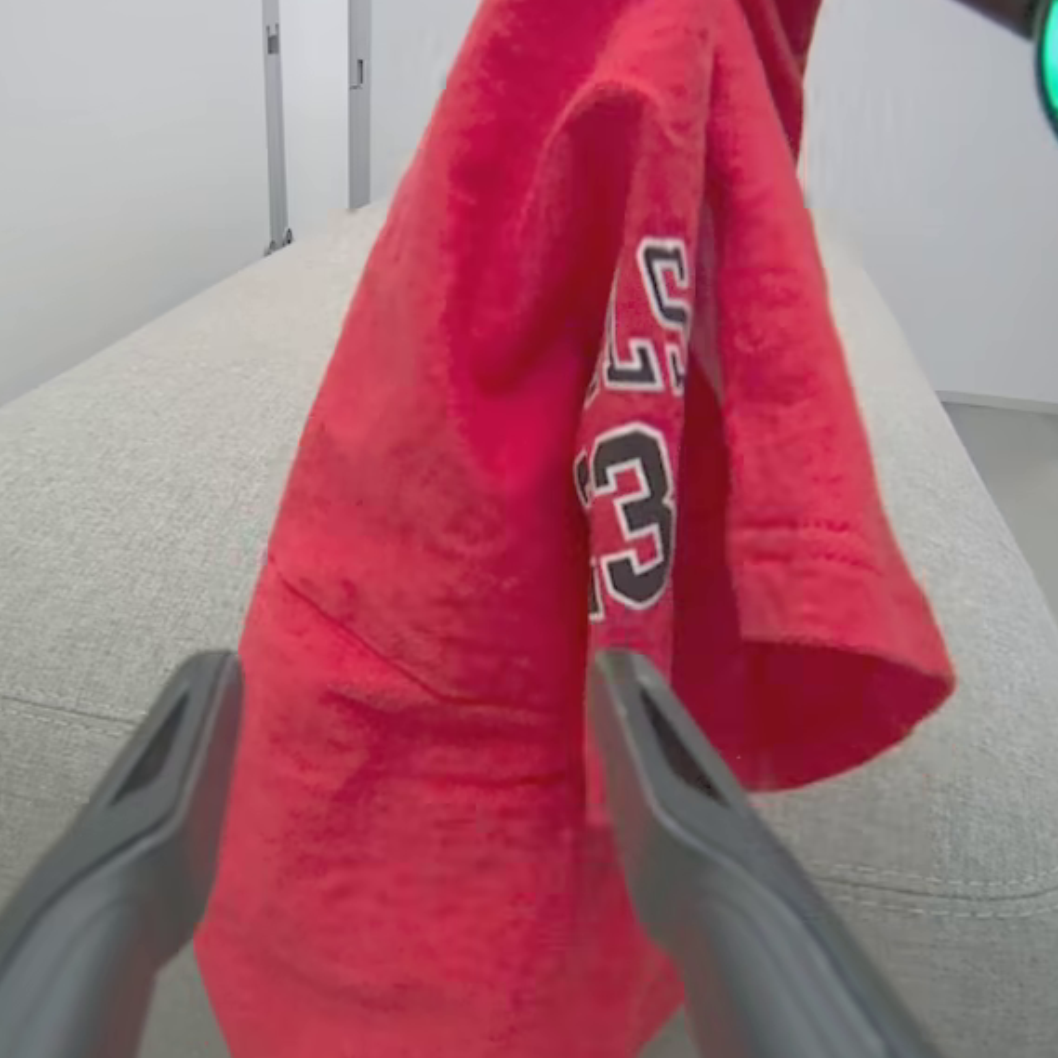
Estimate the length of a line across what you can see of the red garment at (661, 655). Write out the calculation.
Actual span: about 12.2 cm
Edge pixels: (274, 536), (907, 731)
Span in the image = sqrt((907 - 274)^2 + (731 - 536)^2) = 662 px
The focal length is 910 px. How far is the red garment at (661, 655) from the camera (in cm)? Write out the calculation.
Depth = focal length * actual span / span in the image = 910 * 12.2 / 662 = 16.8 cm
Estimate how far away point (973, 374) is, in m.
1.34
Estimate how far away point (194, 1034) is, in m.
0.32
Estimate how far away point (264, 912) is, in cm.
18.3
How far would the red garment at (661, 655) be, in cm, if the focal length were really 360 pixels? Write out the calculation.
Depth = focal length * actual span / span in the image = 360 * 12.2 / 662 = 6.6 cm
